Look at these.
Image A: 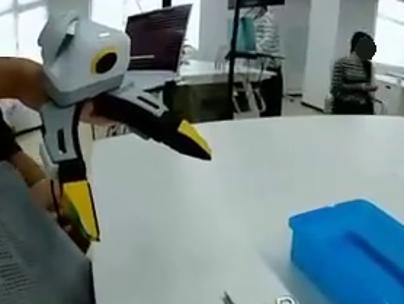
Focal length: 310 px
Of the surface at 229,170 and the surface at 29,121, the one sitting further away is the surface at 29,121.
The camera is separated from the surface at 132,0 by 397.2 centimeters.
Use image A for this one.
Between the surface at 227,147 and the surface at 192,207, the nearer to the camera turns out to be the surface at 192,207.
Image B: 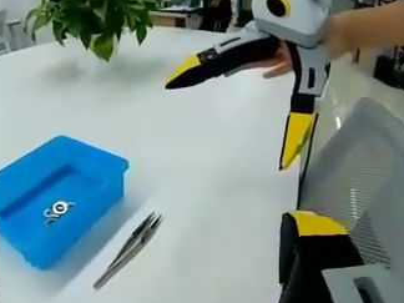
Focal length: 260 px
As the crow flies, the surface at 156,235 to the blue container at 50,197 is 14.5 centimeters.
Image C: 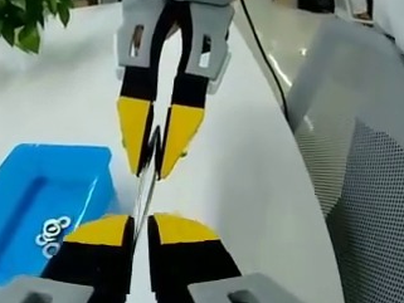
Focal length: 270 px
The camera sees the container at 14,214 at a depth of 23.3 centimeters.
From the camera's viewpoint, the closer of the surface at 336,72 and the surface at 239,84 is the surface at 336,72.
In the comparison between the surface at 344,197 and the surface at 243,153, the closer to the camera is the surface at 344,197.
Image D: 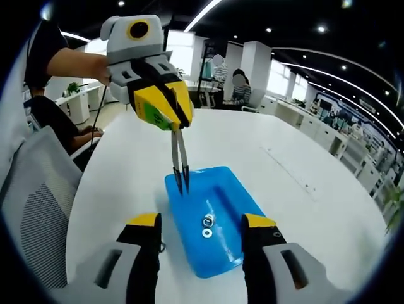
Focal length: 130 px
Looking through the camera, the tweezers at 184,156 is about 13.1 centimeters away.
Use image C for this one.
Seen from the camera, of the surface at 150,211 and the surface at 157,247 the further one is the surface at 150,211.
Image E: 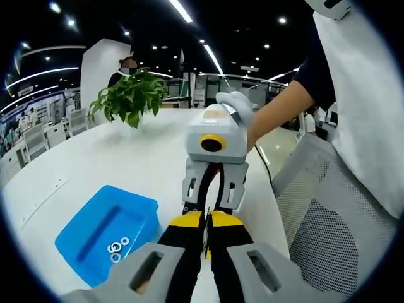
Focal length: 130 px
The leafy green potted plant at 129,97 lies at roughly 43.1 centimeters from the camera.
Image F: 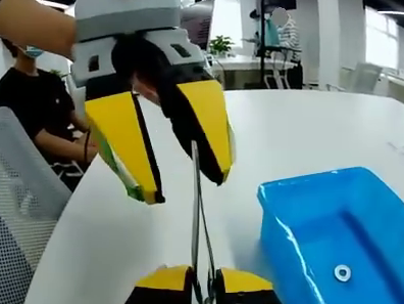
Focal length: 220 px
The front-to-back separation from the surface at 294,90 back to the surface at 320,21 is 265.3 centimeters.
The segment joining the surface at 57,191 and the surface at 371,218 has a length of 36.4 centimeters.
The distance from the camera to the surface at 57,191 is 23.8 centimeters.
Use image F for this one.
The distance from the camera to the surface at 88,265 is 15.3 centimeters.
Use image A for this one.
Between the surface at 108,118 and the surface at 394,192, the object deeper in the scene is the surface at 394,192.
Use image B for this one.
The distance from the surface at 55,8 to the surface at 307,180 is 73.6 centimeters.
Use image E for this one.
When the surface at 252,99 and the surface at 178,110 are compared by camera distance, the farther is the surface at 252,99.
